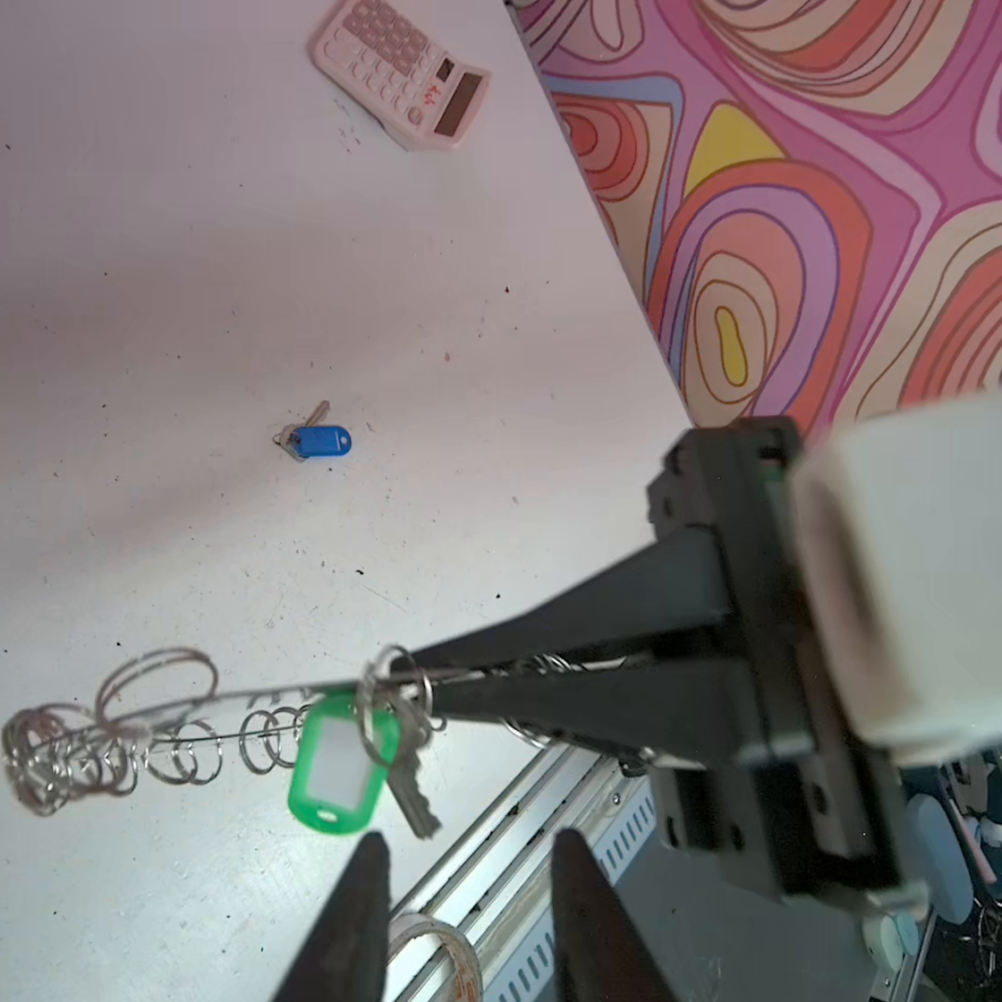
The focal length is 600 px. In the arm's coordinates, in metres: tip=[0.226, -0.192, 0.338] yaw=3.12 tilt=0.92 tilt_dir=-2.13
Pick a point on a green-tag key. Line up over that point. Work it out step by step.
Green-tag key: at (337, 776)
Where the gripper would land: (309, 818)
Error right in the image ≈ 0.002 m
Error up in the image ≈ 0.009 m
Image right, in the arm's axes = (cos(yaw), sin(yaw)) = (cos(3.12), sin(3.12)) = (-1.000, 0.022)
Image up, in the arm's axes = (-sin(yaw), cos(yaw)) = (-0.022, -1.000)
Move = error right * image right + error up * image up = 0.002 * (-1.000, 0.022) + 0.009 * (-0.022, -1.000) = (-0.002, -0.009) m
Goal = tip + move = (0.226, -0.192) + (-0.002, -0.009) = (0.224, -0.201) m
Distance to move = sqrt((-0.002)^2 + (-0.009)^2) = 0.009 m
Lined up before the move (within 0.02 m)? 0.009 < 0.02, so yes
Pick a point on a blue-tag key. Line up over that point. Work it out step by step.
Blue-tag key: at (321, 441)
Where the gripper would land: (309, 818)
Error right in the image ≈ 0.085 m
Error up in the image ≈ 0.208 m
Image right, in the arm's axes = (cos(yaw), sin(yaw)) = (cos(3.12), sin(3.12)) = (-1.000, 0.022)
Image up, in the arm's axes = (-sin(yaw), cos(yaw)) = (-0.022, -1.000)
Move = error right * image right + error up * image up = 0.085 * (-1.000, 0.022) + 0.208 * (-0.022, -1.000) = (-0.090, -0.206) m
Goal = tip + move = (0.226, -0.192) + (-0.090, -0.206) = (0.136, -0.398) m
Distance to move = sqrt((-0.090)^2 + (-0.206)^2) = 0.225 m
Lined up before the move (within 0.02 m)? 0.225 >= 0.02, so no
